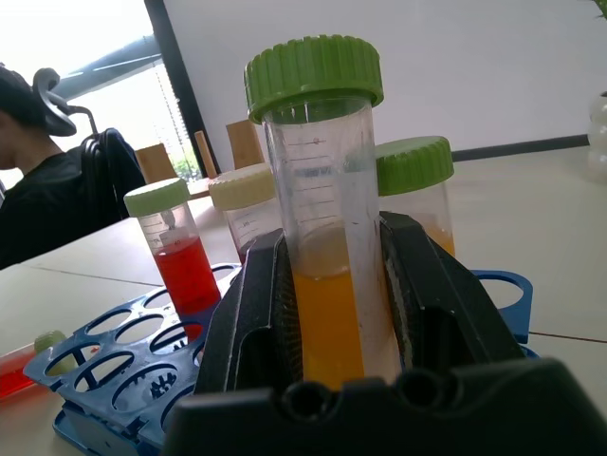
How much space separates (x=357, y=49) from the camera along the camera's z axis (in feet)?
0.25

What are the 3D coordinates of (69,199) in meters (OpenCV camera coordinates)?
(-0.609, -0.074, 0.987)

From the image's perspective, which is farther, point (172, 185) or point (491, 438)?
point (172, 185)

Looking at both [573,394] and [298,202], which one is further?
[298,202]

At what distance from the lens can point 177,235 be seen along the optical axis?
210 millimetres

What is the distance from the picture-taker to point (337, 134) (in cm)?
8.1

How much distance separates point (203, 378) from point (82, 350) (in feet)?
0.67

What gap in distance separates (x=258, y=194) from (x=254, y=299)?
90 millimetres

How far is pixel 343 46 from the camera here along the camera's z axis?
7.4cm

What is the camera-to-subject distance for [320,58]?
74 millimetres

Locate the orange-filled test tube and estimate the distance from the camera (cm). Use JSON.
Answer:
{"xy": [326, 248], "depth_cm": 8.5}

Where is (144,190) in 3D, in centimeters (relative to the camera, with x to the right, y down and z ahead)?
(-8.3, -2.0, 20.0)

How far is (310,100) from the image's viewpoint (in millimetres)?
78

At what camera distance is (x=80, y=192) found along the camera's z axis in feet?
3.29

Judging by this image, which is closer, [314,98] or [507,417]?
[507,417]

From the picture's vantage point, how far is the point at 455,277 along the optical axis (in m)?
0.07

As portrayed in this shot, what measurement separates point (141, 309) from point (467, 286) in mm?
225

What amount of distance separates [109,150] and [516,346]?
1162 millimetres
